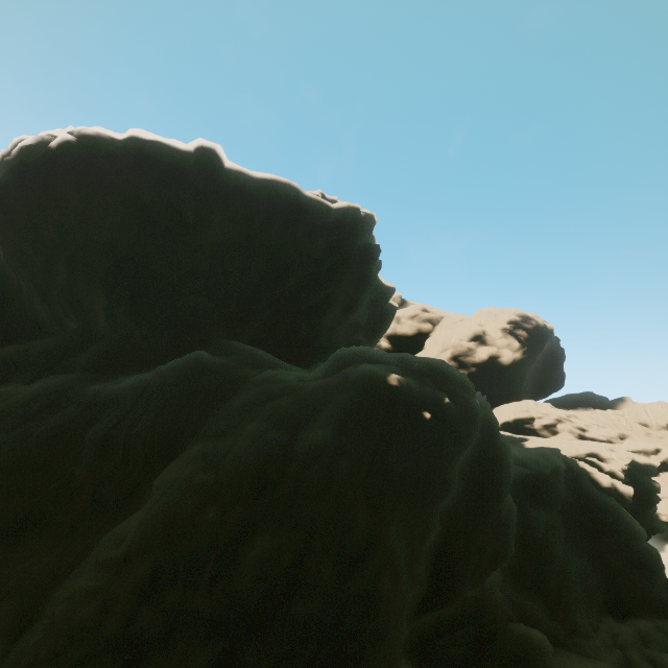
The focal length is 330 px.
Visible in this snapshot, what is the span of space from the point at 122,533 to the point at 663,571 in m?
35.2

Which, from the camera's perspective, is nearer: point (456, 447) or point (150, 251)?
point (456, 447)

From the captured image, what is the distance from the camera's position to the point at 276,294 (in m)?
30.1

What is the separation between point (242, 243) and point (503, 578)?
30279mm

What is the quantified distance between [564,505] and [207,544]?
24.4 metres

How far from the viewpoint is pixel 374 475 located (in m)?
12.6

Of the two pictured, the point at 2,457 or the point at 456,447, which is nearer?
the point at 456,447

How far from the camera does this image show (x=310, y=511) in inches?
455

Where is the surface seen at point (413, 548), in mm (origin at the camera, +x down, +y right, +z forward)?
(8113, 3020, 12633)

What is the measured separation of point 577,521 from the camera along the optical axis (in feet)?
75.2

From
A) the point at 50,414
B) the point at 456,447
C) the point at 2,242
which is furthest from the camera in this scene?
the point at 2,242

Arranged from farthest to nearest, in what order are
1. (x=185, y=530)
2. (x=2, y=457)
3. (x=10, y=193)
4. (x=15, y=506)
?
1. (x=10, y=193)
2. (x=2, y=457)
3. (x=15, y=506)
4. (x=185, y=530)

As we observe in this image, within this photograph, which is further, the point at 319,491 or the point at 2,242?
the point at 2,242

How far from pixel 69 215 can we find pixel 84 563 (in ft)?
75.8

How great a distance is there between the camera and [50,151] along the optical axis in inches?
967

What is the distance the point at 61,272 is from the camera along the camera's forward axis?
26016mm

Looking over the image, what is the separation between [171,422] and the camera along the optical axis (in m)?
18.2

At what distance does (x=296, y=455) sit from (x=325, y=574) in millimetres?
4287

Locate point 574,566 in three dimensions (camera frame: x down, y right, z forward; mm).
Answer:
(14373, 14890, 20672)

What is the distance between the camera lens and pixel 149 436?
17.9 metres

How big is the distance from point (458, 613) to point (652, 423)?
6746cm

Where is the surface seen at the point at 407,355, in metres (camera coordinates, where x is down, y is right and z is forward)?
(1.36, 4.67, 21.20)

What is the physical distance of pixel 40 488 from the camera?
57.1ft
